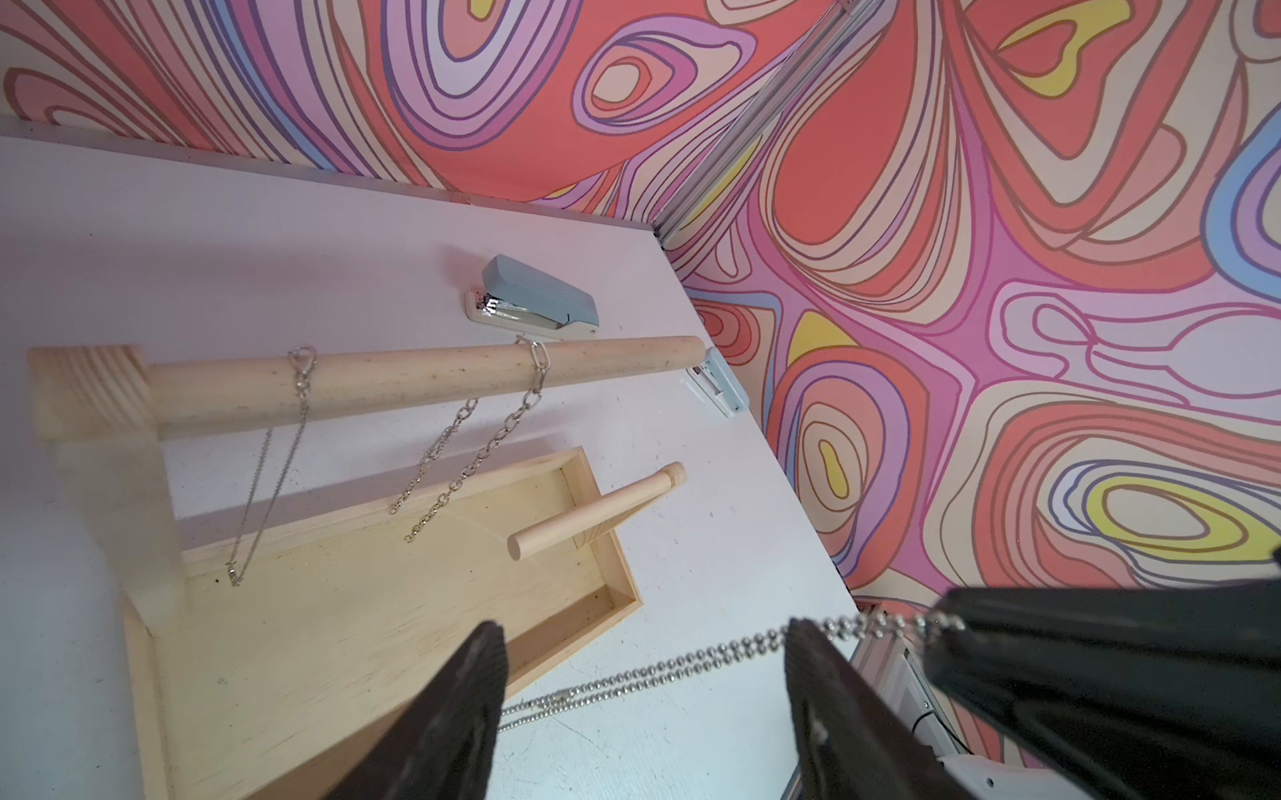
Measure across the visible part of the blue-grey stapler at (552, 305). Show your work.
Physical span ≈ 13.8 cm
Opposite edges: (483, 286), (598, 318)
Span in pixels = √((598 − 483)² + (318 − 286)²) = 119 px
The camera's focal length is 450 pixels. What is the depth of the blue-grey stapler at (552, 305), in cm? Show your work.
Depth = focal length × physical span ÷ span in pixels = 450 × 13.8 ÷ 119 = 52.2 cm
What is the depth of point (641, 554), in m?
0.47
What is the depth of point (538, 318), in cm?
50.5
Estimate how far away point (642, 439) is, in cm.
55.7
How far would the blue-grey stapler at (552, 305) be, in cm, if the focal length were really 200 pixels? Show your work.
Depth = focal length × physical span ÷ span in pixels = 200 × 13.8 ÷ 119 = 23.2 cm
